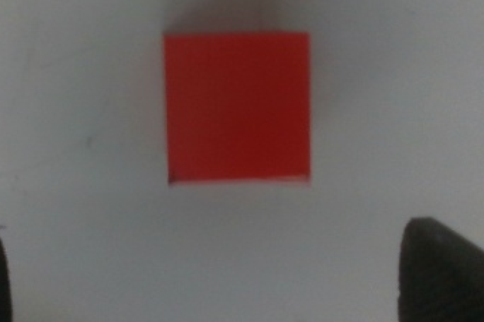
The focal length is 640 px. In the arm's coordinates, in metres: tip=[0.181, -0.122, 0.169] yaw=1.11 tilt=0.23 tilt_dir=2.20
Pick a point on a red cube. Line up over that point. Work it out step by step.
Red cube: pixel (237, 108)
Spot straight below the gripper: (171, 161)
Error right in the picture ≈ 0.022 m
Error up in the picture ≈ 0.017 m
Picture right, in the arm's axes = (cos(yaw), sin(yaw)) = (cos(1.11), sin(1.11)) = (0.445, 0.896)
Picture up, in the arm's axes = (-sin(yaw), cos(yaw)) = (-0.896, 0.445)
Move = error right · picture right + error up · picture up = 0.022 · (0.445, 0.896) + 0.017 · (-0.896, 0.445) = (-0.005, 0.027) m
Target = tip + move = (0.181, -0.122) + (-0.005, 0.027) = (0.176, -0.095) m
Length of the move = √((-0.005)² + 0.027²) = 0.027 m
Lined up before moving (within 0.02 m)? 0.027 ≥ 0.02, so no
